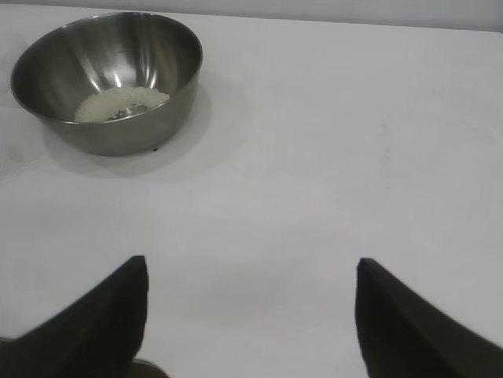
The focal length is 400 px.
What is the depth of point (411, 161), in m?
0.438
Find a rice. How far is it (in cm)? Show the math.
Position in the image: (119, 103)
Edge pixels: (76, 112), (164, 92)
Apparent span = √((164 − 76)² + (112 − 92)²) = 90 px
True span ≈ 10.5 cm
Depth = focal length × true span / apparent span = 400 × 10.5 / 90 = 46.7 cm
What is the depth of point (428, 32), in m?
0.612
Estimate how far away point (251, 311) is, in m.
0.330
